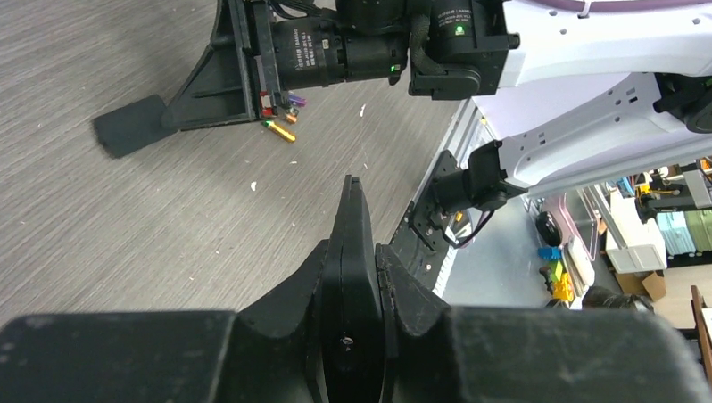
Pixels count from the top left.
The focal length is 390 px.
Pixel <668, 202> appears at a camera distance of 126 cm.
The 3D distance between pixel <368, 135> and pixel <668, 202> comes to 124 cm.
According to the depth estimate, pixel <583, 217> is 109 cm from the camera.
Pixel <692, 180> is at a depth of 85 cm.
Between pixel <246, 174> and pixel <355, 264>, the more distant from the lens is pixel <246, 174>.
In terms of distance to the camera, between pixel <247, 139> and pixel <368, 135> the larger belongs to pixel <368, 135>.
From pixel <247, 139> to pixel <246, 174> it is 4 cm.
